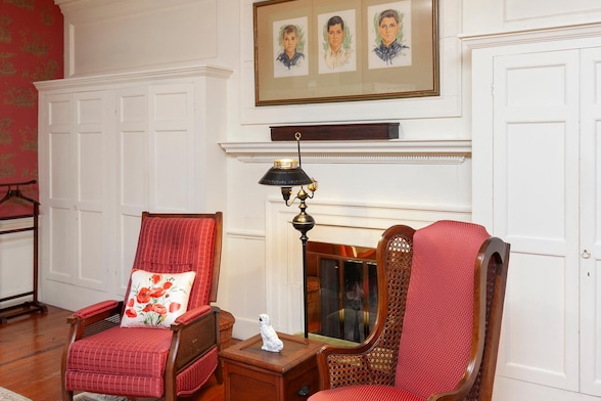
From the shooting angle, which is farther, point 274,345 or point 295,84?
point 295,84

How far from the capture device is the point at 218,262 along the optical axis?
3.33m

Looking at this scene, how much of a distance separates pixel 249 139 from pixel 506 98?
186 cm

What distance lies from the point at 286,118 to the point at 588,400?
2.40 m

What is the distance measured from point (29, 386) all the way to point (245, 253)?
1.58 m

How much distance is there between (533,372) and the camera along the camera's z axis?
108 inches

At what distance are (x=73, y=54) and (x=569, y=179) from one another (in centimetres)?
434

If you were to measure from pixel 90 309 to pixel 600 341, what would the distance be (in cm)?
256

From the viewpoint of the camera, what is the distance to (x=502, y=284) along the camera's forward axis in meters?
2.02

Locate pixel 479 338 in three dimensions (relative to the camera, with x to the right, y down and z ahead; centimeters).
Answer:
(62, 47, 192)

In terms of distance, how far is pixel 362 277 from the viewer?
11.7 ft

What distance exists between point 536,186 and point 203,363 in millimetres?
1960

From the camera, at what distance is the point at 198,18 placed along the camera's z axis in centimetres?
421

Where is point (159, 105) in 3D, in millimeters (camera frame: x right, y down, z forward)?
(-1023, -688, 4114)

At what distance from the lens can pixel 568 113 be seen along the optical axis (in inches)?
102

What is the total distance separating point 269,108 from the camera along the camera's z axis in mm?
3906

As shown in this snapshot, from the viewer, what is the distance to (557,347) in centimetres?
268

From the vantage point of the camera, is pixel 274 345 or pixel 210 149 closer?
pixel 274 345

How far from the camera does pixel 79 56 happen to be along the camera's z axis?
16.7ft

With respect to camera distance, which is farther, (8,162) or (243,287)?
(8,162)

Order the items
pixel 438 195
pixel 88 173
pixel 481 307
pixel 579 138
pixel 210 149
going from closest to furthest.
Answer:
pixel 481 307 < pixel 579 138 < pixel 438 195 < pixel 210 149 < pixel 88 173

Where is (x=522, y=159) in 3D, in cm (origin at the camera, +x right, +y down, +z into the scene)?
(108, -20, 272)

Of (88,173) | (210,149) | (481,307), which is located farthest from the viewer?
(88,173)
